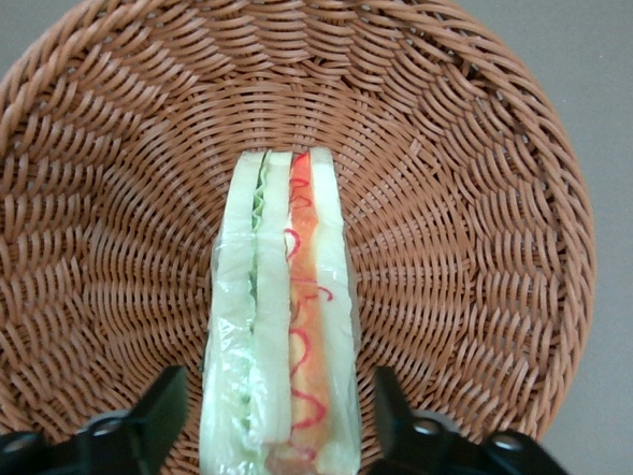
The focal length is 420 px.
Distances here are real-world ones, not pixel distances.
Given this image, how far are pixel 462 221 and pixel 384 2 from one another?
0.116 meters

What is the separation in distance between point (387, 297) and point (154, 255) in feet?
0.427

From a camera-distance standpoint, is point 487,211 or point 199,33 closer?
point 199,33

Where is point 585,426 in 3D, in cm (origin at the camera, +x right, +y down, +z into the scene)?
(16.8, 11.8, 25.7)

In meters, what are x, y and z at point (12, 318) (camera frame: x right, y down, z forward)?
(-0.148, 0.039, 0.199)

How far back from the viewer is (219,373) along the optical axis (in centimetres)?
13.2

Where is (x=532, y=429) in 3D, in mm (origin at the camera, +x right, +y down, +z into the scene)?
(104, 93, 199)

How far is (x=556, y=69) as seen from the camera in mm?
231

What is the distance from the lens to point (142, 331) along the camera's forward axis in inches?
9.04

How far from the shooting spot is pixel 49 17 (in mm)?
224

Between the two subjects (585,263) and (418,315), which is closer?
(585,263)

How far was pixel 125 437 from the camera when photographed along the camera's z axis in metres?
0.106

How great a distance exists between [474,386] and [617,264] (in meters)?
0.114

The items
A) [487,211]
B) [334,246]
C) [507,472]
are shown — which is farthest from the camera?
[487,211]

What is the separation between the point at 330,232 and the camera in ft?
0.564

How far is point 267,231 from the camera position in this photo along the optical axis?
16.9 cm

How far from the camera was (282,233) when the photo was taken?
0.168m

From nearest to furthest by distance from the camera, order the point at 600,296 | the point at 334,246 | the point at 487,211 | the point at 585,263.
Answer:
the point at 334,246, the point at 585,263, the point at 487,211, the point at 600,296

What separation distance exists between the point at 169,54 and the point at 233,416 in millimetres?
162

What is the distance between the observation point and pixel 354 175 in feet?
0.740

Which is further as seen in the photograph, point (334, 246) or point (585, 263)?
point (585, 263)

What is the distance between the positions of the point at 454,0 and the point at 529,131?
0.094m

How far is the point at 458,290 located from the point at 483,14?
0.150 metres
